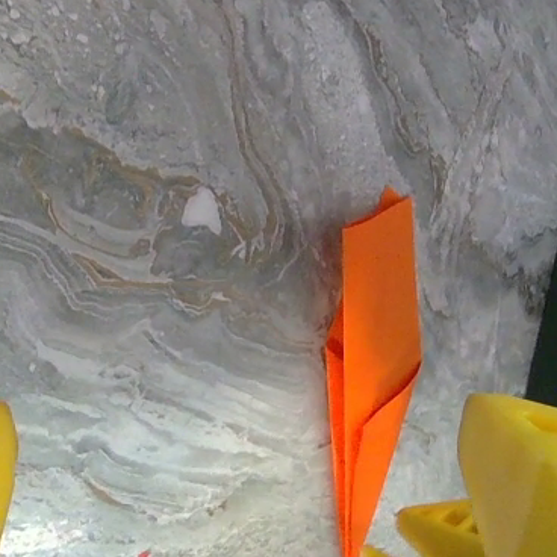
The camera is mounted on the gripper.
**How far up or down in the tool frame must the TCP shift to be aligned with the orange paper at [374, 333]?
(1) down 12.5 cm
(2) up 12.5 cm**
1

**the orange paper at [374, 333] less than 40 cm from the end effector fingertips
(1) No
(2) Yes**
2

